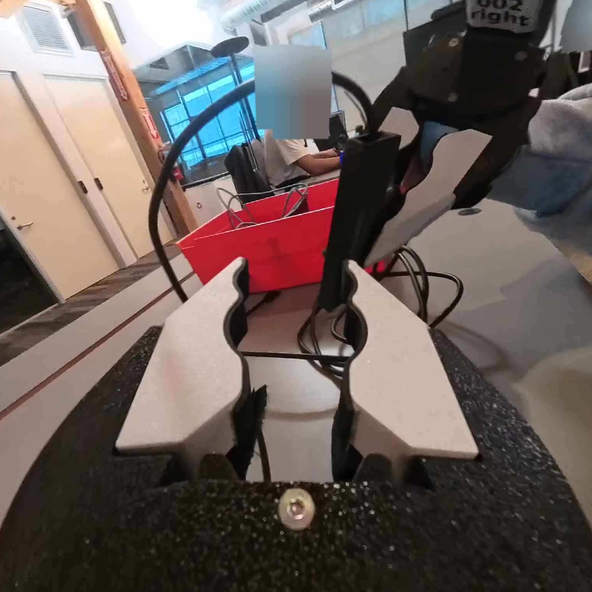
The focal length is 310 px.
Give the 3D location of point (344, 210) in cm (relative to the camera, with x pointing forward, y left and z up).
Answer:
(16.3, -2.5, 4.5)

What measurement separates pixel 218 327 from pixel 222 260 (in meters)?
0.362

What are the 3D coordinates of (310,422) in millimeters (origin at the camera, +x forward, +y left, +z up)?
(230, -10, -93)

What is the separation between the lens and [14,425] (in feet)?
1.088

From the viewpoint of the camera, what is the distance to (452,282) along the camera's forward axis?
0.346 meters

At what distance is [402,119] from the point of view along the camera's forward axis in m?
0.201

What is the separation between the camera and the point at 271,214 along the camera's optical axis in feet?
1.960

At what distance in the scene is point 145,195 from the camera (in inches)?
189.85

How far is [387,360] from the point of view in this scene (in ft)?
0.270

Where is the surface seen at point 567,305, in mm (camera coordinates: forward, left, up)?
(264, -228, -8)

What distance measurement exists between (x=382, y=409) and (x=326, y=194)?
0.532 m

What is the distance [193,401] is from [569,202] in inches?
11.94

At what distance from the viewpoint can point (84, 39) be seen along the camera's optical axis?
399.2 cm

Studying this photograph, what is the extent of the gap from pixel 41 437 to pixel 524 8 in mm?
487

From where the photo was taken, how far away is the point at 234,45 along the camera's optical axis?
3.048 metres

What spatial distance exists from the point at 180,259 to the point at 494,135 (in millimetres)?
745

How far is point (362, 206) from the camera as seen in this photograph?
161 millimetres

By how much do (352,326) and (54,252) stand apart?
4.517 metres
